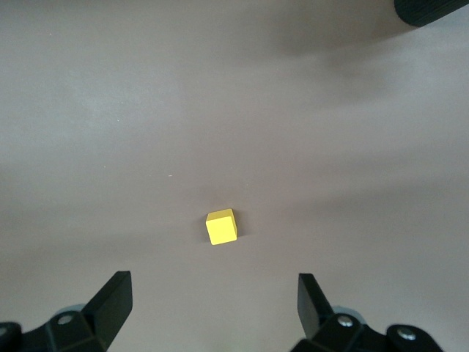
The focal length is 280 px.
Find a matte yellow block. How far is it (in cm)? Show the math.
Pixel: (220, 223)
Opposite edges: (218, 211), (225, 242)
Size in pixels = sqrt((225 - 218)**2 + (242 - 211)**2) = 32 px
Actual size ~ 6.2 cm
Depth = focal length * actual size / size in pixels = 280 * 6.2 / 32 = 54.2 cm
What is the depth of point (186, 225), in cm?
58.6
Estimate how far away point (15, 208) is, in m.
0.584
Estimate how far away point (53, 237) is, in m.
0.596
